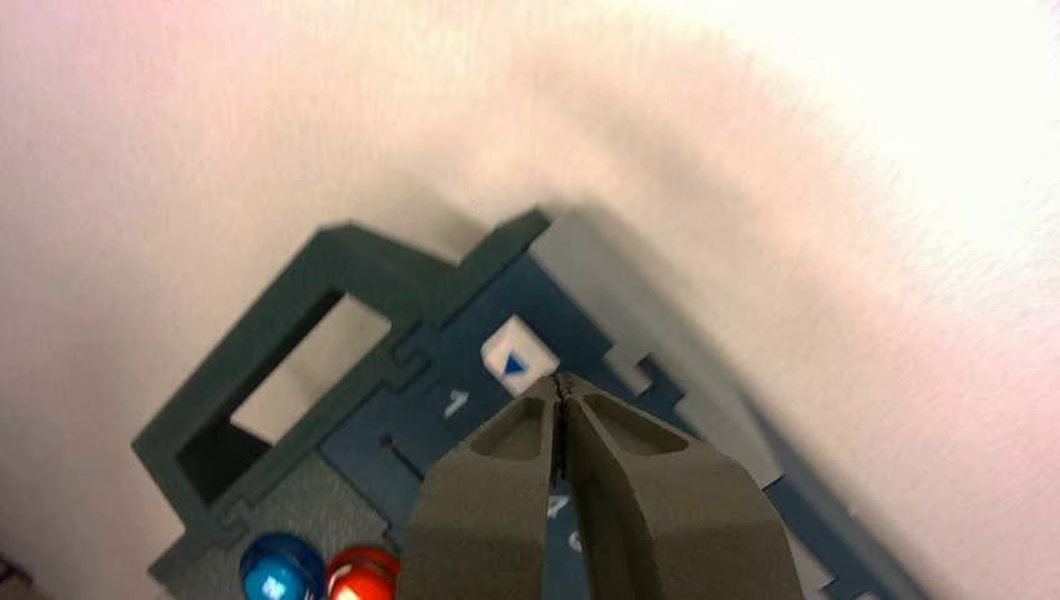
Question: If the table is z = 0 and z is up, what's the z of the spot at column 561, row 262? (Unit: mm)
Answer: Around 87 mm

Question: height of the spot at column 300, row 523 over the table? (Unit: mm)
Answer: Around 87 mm

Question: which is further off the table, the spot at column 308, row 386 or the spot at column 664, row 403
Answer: The spot at column 664, row 403

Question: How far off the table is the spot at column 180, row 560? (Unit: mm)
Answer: Around 87 mm

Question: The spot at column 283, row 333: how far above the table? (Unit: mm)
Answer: Around 87 mm

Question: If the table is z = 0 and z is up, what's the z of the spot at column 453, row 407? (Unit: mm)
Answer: Around 87 mm

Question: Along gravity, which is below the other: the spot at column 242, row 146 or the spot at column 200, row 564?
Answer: The spot at column 242, row 146

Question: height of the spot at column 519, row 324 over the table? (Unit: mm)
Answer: Around 88 mm

